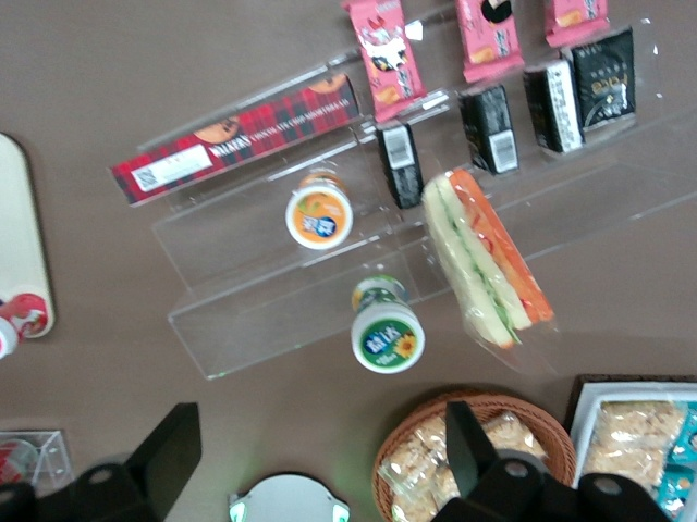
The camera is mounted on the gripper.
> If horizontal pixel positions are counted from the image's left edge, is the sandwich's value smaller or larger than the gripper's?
Larger
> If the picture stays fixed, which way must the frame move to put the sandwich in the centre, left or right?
Right
